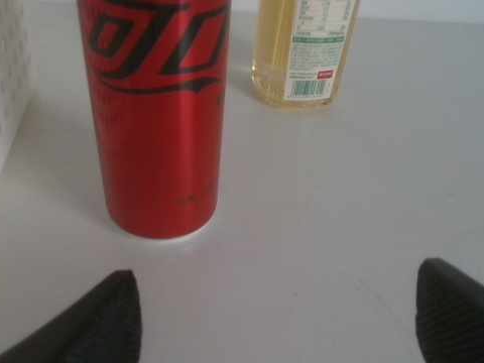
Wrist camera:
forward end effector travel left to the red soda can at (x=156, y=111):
2.9 inches
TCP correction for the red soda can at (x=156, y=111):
1.8 inches to the left; 1.3 inches up
